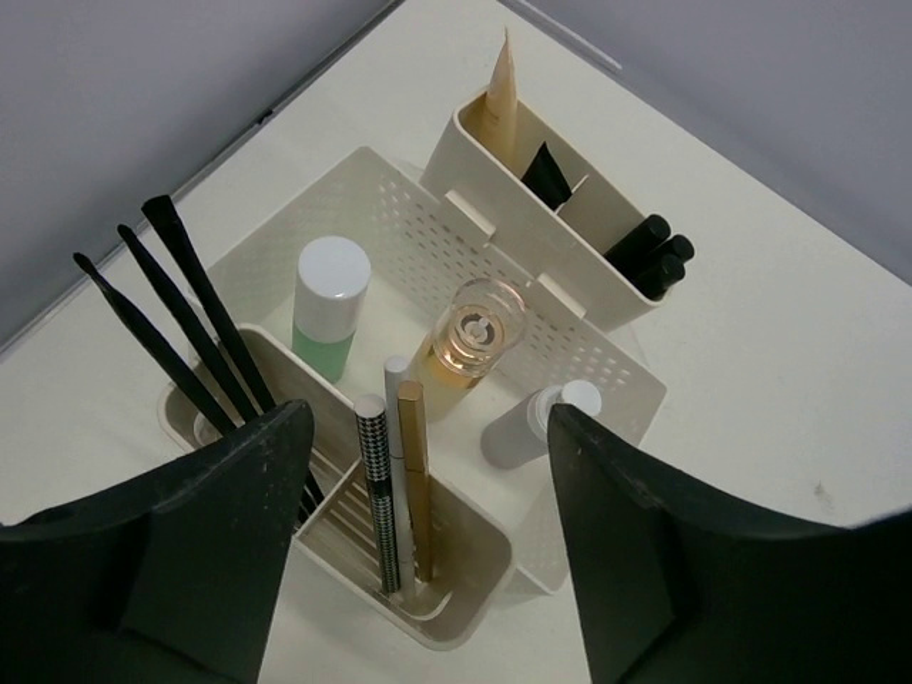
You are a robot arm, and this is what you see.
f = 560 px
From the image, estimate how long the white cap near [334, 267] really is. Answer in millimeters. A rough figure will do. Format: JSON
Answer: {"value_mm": 47}
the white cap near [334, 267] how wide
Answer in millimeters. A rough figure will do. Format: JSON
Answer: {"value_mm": 27}
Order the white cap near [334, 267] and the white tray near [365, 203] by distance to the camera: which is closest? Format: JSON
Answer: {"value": "white cap"}
